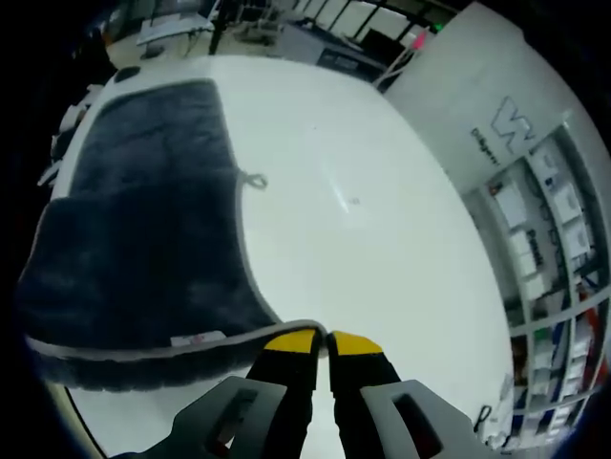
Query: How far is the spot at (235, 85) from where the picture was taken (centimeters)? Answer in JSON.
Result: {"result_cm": 37.1}
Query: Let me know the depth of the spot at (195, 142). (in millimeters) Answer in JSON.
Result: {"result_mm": 255}
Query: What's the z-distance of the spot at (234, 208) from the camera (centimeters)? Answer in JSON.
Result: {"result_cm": 25.0}
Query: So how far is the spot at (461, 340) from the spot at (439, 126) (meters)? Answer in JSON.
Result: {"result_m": 2.463}
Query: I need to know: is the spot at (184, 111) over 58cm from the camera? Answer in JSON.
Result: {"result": false}
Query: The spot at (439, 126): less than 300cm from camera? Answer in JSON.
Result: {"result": true}
